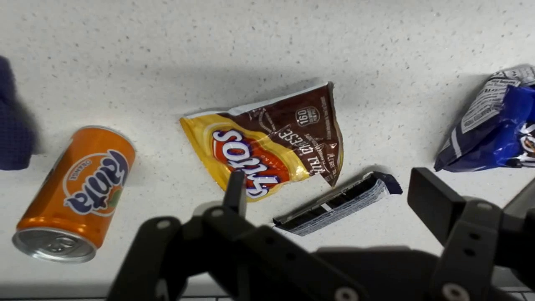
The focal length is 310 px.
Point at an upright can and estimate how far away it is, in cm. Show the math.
Pixel: (81, 188)
Edge pixels: (46, 177), (112, 218)
Size in the image = sqrt((112 - 46)^2 + (218 - 177)^2) = 78 px
Real size ≈ 5.7 cm
Depth = focal length * real size / size in the image = 310 * 5.7 / 78 = 22.7 cm
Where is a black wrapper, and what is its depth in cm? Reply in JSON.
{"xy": [338, 204], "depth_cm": 34.4}
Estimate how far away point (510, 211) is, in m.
0.39
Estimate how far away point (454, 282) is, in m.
0.07
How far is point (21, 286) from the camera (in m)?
0.53
